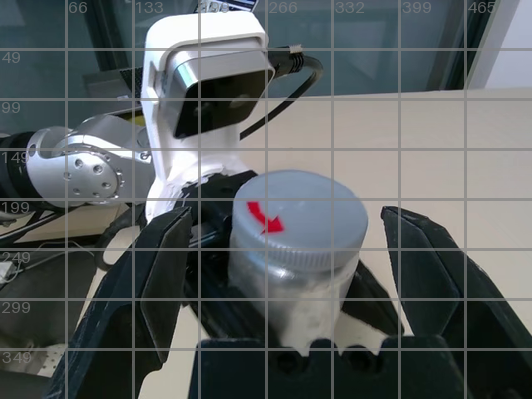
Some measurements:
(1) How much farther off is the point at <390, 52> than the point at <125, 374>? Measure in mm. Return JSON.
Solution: {"answer_mm": 1062}
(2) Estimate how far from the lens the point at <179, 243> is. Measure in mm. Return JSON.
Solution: {"answer_mm": 108}
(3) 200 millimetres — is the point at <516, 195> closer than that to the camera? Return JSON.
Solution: {"answer": false}
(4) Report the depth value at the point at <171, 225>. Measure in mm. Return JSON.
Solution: {"answer_mm": 106}
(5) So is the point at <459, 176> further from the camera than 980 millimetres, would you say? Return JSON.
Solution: {"answer": false}
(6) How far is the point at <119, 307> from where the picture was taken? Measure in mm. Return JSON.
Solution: {"answer_mm": 73}
